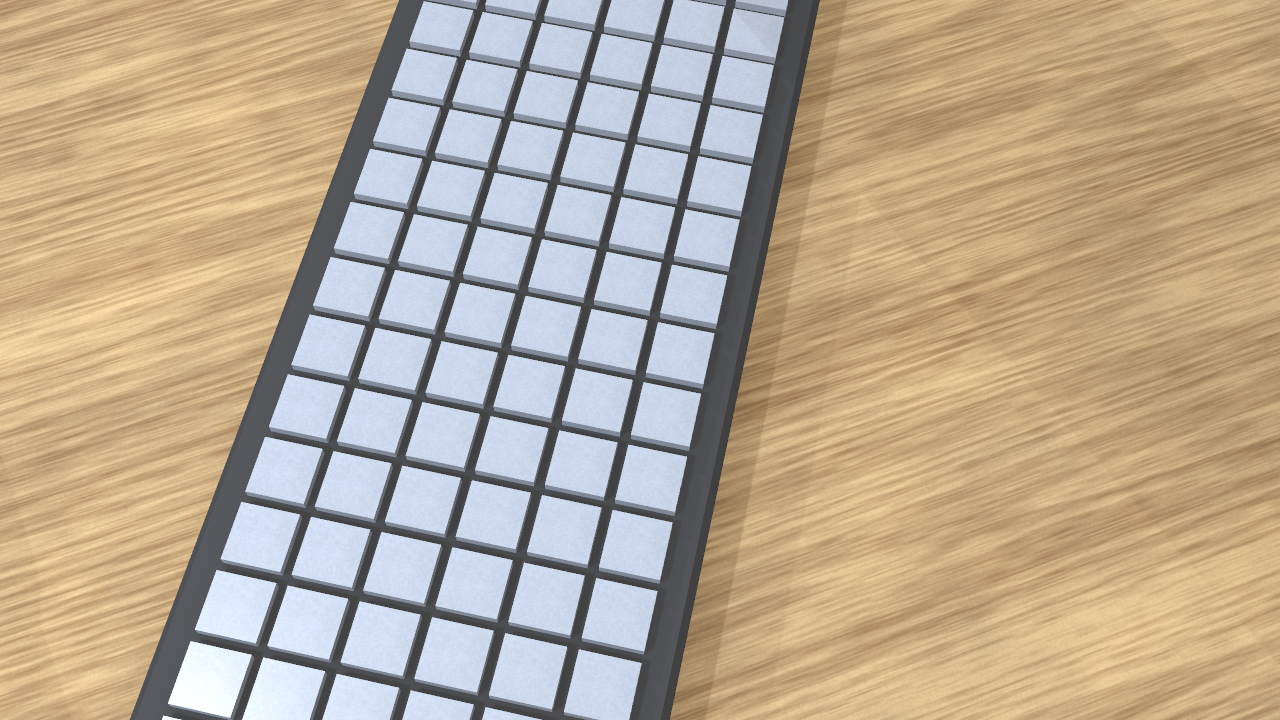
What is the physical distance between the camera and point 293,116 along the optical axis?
1.507ft

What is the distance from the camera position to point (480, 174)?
0.430 metres

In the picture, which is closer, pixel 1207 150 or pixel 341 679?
pixel 341 679

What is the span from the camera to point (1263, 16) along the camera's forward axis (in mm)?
483

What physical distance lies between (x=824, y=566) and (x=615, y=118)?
14.7 cm

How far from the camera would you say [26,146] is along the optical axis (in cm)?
45.3

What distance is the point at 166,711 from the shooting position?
1.187ft

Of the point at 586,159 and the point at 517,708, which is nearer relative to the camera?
the point at 517,708

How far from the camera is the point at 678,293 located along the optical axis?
41.3cm

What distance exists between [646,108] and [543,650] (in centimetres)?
16.8

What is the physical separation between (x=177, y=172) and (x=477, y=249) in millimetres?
103

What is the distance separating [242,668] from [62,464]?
0.289ft

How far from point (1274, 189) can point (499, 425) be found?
0.820ft

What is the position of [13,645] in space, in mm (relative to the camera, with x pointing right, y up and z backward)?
(-163, -74, -383)

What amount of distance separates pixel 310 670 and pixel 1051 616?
0.193 meters

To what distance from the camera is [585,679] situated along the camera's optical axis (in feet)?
1.193

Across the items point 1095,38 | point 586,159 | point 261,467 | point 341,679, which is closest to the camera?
point 341,679

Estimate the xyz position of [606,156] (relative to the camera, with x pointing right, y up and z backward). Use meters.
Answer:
(-0.010, 0.060, -0.434)

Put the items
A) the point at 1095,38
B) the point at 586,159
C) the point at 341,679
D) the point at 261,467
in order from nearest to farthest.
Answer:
the point at 341,679, the point at 261,467, the point at 586,159, the point at 1095,38

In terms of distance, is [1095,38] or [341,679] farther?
[1095,38]

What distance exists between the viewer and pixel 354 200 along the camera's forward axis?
42.9cm

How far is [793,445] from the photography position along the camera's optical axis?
1.349 ft

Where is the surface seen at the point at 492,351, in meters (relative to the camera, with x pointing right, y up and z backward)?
(-0.041, 0.002, -0.404)
